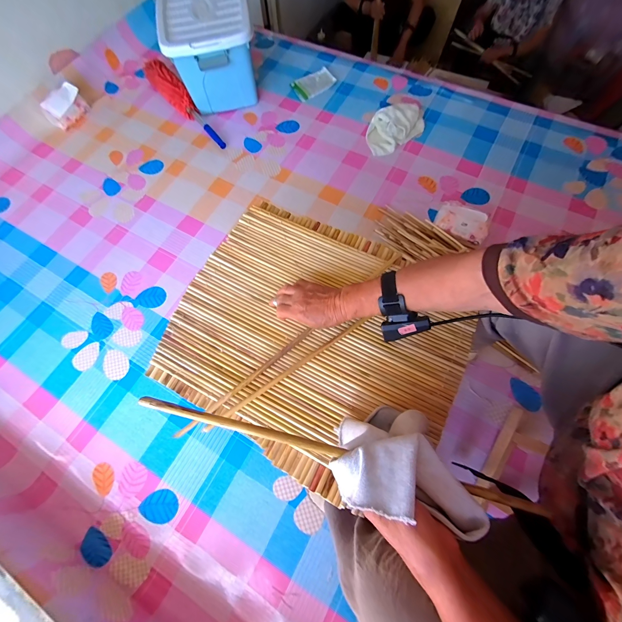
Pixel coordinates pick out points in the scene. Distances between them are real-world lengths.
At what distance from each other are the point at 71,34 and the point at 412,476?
1698 millimetres

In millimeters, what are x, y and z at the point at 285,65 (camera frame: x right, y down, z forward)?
(-100, -986, 1101)

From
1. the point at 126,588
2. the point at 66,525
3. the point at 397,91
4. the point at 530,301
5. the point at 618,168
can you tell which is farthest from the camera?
the point at 397,91

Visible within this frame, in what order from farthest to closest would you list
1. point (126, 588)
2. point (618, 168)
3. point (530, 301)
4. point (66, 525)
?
point (618, 168), point (66, 525), point (126, 588), point (530, 301)

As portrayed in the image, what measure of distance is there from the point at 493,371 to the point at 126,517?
0.95 meters

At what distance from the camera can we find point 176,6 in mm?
879

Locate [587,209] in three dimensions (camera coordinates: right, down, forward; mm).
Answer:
(822, -303, 817)

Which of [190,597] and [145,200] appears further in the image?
[145,200]

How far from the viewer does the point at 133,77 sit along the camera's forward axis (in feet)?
3.60

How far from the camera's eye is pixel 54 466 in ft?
2.21

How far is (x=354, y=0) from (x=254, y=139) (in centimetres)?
140.4

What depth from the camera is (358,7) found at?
1.61 metres

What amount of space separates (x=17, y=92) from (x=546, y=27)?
2257mm

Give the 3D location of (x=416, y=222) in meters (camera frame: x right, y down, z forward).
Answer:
(0.319, -0.269, 0.831)

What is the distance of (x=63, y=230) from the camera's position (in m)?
0.89

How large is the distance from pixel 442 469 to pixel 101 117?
5.130 feet

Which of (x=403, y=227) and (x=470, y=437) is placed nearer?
(x=470, y=437)

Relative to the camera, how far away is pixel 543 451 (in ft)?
1.90

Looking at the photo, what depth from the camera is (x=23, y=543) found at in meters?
0.55

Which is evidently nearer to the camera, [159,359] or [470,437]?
[159,359]

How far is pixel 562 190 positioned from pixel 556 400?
0.80m

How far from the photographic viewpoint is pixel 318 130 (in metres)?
0.99

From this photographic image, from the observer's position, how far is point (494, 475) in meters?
0.60
